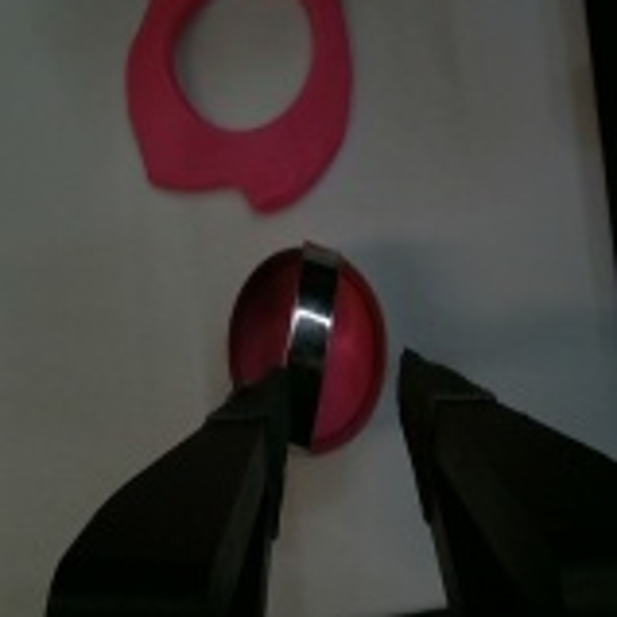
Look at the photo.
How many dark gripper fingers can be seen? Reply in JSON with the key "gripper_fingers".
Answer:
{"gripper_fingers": 2}
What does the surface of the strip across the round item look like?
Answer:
Smooth and shiny, with a bright glint
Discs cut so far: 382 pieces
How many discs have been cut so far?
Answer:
So far, 382 pieces have been cut.
In the actual world, the board at (48, 409) is how far from pixel (60, 529)? I need it in mm.
Answer:
roughly 36 mm
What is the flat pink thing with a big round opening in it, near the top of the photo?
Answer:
It looks like a flattened piece of pink dough or modelling clay with a hole cut out of it.
